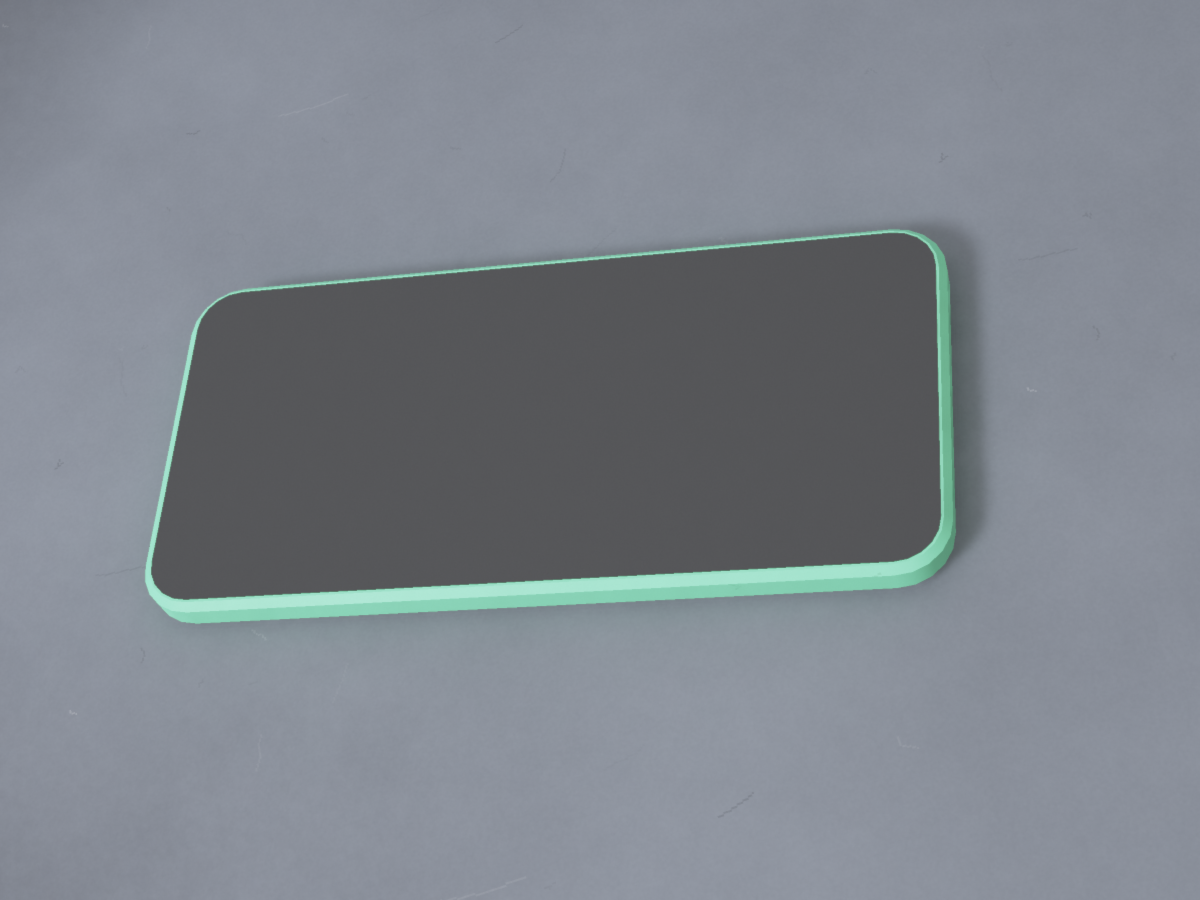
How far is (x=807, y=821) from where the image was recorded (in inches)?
14.24

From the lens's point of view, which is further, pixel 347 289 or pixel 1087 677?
pixel 347 289

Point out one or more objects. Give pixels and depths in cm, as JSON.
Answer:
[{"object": "phone", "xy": [565, 434], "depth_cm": 40.6}]

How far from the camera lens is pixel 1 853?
39.8 cm

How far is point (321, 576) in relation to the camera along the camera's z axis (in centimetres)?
40.2

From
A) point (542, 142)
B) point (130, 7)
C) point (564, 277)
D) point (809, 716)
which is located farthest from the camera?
point (130, 7)

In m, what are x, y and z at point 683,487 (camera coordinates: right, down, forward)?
(0.016, 0.007, 0.393)

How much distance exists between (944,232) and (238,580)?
15.8cm

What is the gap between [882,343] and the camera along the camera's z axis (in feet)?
1.31

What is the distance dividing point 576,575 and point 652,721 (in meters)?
0.03

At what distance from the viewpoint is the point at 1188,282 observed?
39.9cm

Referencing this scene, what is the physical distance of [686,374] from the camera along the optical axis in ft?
1.33

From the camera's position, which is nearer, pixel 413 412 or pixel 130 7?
pixel 413 412

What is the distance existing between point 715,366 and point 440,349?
0.06 m

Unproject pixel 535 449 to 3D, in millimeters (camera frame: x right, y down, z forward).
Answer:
(-13, 0, 406)

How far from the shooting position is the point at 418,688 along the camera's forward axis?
39.4 cm

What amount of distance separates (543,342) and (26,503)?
0.386 ft

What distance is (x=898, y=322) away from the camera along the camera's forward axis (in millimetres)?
400
